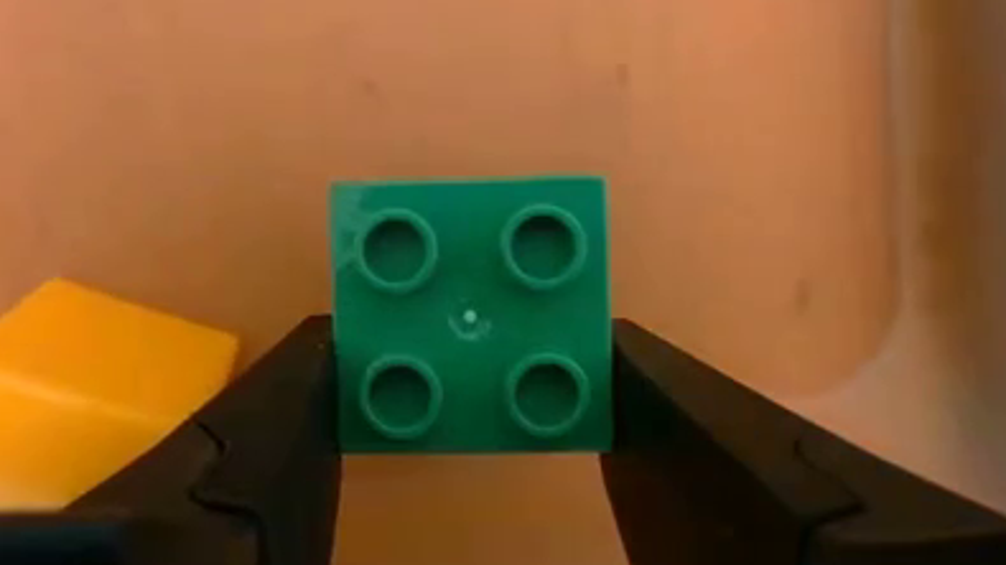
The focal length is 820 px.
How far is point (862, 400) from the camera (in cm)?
13.5
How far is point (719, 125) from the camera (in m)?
0.131
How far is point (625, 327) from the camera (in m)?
0.102
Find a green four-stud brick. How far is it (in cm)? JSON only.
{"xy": [469, 342], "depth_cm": 9.1}
